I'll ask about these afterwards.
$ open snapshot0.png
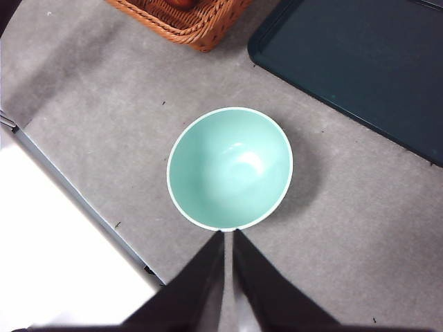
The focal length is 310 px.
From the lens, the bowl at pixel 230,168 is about thirteen inches away.
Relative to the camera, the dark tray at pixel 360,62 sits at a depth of thirteen inches.
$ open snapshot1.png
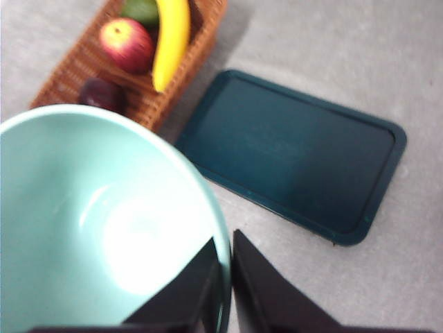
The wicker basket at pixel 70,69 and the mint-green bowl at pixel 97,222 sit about fifteen inches from each other.
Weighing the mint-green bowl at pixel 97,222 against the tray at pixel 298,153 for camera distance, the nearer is the mint-green bowl.
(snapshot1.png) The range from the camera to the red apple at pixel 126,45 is seventeen inches.
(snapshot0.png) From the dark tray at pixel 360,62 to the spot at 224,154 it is seven inches.
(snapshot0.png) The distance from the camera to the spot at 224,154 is fourteen inches.
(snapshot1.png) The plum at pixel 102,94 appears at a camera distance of seventeen inches.
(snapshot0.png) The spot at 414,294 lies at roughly ten inches from the camera.
